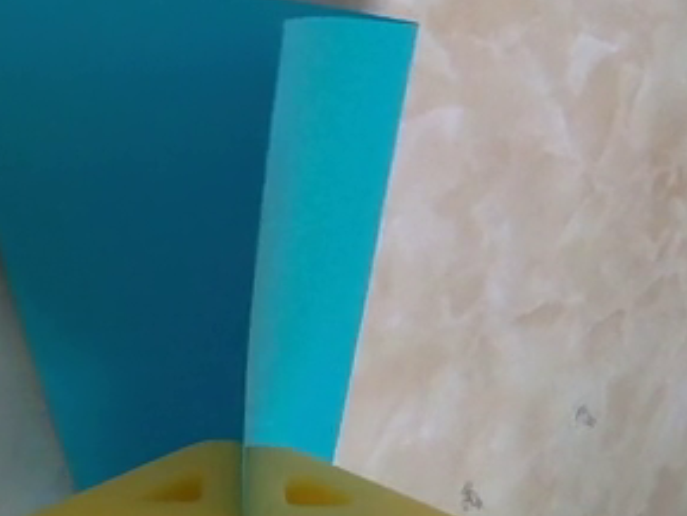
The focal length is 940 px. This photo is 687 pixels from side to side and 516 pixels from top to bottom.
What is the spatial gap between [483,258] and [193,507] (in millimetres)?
140

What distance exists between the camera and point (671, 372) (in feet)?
1.03

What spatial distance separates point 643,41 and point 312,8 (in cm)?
12.5

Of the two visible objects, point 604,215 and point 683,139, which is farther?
point 683,139

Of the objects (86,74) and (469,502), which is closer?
(86,74)

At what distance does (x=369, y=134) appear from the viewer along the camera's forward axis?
145 mm

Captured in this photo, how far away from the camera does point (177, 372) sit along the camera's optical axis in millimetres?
123

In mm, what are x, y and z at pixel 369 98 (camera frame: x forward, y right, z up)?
(142, 4, 24)

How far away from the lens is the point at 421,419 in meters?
0.21

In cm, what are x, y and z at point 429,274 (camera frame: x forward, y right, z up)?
(19.6, 1.7, -0.3)

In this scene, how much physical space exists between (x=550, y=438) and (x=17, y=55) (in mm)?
194

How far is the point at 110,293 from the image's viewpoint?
0.12m

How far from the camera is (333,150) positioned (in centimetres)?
13.4

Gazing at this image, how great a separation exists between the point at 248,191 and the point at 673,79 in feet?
0.59

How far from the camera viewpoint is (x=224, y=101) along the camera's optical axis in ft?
0.36

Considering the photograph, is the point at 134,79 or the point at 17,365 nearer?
the point at 134,79

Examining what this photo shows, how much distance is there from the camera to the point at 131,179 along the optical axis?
111 mm
